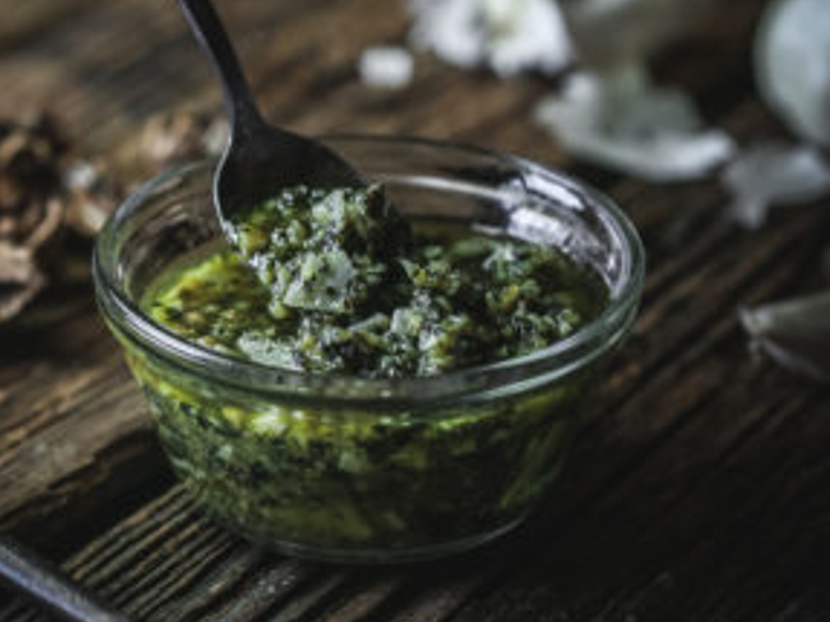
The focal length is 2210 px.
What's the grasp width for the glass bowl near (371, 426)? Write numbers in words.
three inches

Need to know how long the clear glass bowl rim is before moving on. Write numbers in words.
four inches

